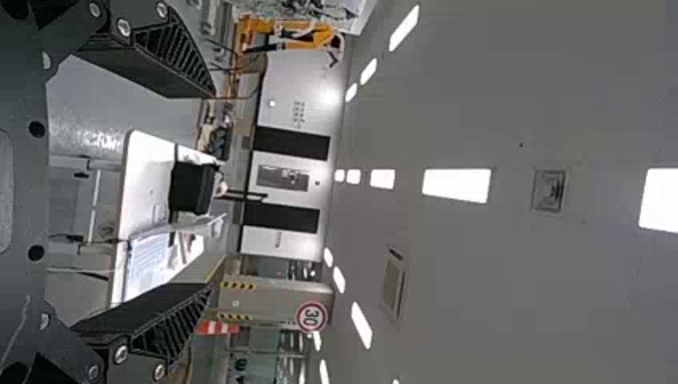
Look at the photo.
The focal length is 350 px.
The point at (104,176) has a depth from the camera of 81.2 in.
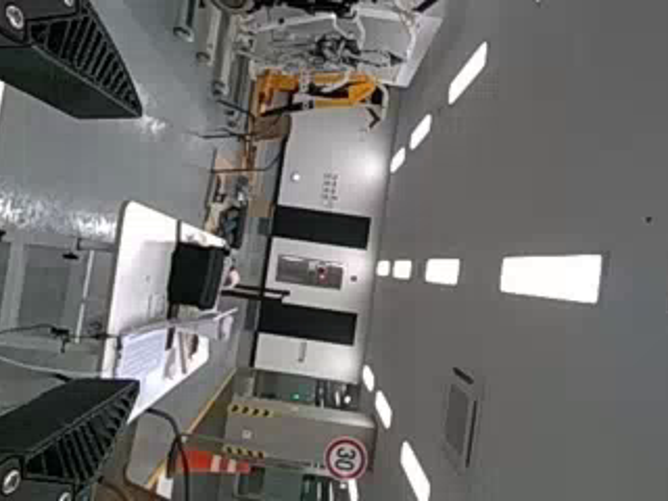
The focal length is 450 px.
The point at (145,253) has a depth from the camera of 46.9 in.
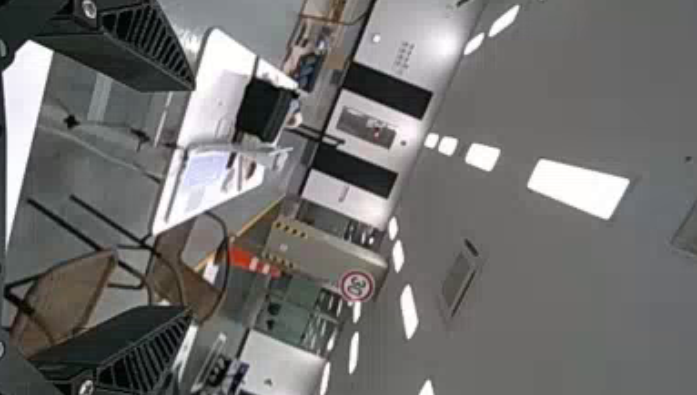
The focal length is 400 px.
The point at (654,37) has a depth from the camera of 103.8 in.
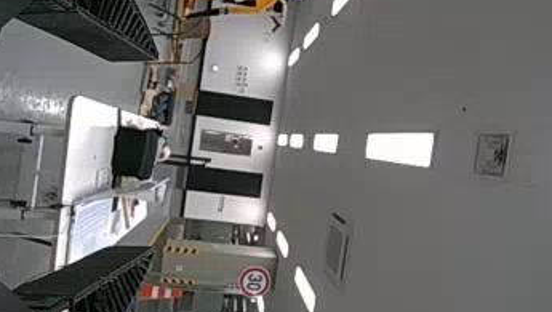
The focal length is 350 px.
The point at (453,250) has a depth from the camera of 88.8 in.
